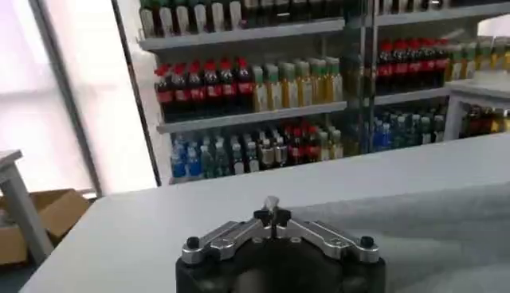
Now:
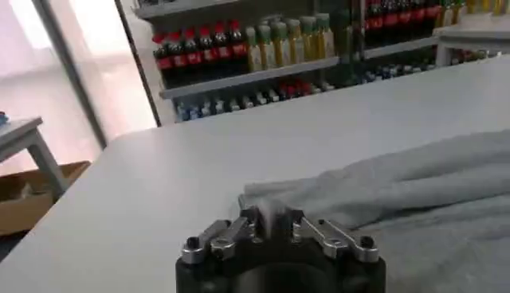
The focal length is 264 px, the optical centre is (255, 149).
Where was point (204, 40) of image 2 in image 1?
[209, 75]
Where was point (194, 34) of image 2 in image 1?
[199, 69]
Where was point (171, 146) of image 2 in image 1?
[165, 225]
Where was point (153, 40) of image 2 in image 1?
[155, 72]
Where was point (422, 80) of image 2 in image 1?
[464, 150]
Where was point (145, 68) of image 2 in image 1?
[144, 101]
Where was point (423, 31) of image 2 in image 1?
[433, 81]
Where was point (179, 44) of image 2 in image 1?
[183, 78]
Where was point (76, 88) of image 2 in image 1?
[69, 113]
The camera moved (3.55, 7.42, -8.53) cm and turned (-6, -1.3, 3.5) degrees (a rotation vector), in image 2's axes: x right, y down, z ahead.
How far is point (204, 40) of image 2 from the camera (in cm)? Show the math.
Same point in image 1: (209, 75)
Lens distortion: small
With the camera's turn undone = (209, 75) rotated by (6, 1.3, -3.5) degrees = (208, 47)
Parallax in y = 47 - 40 = 7 px, too small to triangulate
Depth ≈ 121.0 cm
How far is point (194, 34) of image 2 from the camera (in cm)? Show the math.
Same point in image 1: (199, 69)
Lens distortion: small
With the camera's turn undone = (199, 69) rotated by (6, 1.3, -3.5) degrees = (197, 42)
Parallax in y = 42 - 34 = 8 px, too small to triangulate
Depth ≈ 123.9 cm
